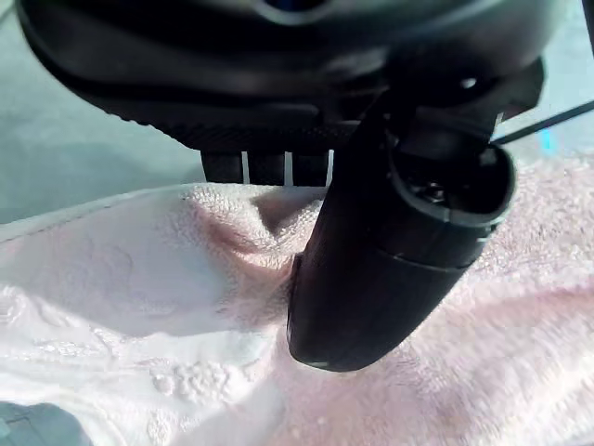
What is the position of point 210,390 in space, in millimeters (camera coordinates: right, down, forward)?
(-43, 67, 121)

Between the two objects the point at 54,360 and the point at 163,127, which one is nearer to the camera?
the point at 163,127

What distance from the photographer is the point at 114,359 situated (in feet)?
0.460

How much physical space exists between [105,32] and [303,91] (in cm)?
3.4

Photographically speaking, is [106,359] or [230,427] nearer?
[230,427]

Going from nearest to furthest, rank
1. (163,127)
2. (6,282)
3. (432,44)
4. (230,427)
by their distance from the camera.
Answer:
(432,44)
(163,127)
(230,427)
(6,282)

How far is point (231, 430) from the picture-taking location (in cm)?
11.6

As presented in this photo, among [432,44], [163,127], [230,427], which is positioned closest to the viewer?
[432,44]

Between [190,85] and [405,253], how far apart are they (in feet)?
0.172

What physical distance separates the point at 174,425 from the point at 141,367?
0.032 m

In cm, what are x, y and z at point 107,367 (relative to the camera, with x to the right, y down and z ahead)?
(-10.1, 6.6, 13.9)

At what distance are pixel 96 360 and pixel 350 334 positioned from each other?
5.64 inches

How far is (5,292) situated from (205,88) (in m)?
0.166

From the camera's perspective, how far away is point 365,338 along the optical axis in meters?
0.067

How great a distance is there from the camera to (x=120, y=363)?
139 millimetres

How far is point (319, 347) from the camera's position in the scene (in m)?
0.076

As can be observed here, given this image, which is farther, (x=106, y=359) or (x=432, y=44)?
(x=106, y=359)

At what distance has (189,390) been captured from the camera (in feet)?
0.408

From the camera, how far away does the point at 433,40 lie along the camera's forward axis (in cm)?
4.2

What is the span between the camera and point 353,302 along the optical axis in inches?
2.47

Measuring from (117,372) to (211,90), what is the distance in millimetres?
147

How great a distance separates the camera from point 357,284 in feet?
0.200

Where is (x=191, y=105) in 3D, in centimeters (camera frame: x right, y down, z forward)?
(-2.6, -2.8, 6.1)
